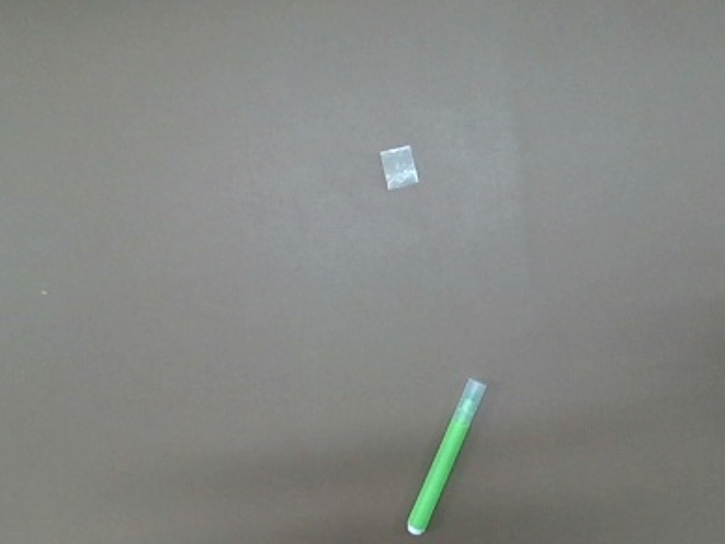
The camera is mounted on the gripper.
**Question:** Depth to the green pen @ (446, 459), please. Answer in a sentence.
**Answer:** I'd estimate 558 millimetres.

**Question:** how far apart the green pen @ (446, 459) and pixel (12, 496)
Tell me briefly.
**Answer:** Roughly 364 millimetres in a straight line.

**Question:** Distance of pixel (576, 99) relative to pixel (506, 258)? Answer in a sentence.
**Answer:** They're about 130 millimetres apart.

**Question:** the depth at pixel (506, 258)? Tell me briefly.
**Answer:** 565 millimetres, roughly.

